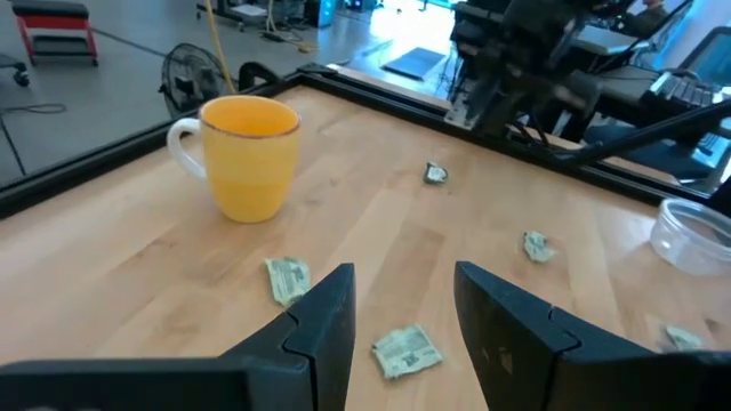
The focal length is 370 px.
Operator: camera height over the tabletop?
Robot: 9.8 inches.
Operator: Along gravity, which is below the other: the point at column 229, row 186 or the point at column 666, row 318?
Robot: The point at column 666, row 318.
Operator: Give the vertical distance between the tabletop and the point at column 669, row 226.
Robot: 1.7 inches.
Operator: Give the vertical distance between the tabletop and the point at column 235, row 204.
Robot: 1.1 inches.
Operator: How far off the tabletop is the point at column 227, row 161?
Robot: 3.0 inches.
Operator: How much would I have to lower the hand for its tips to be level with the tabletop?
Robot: 6.7 inches.
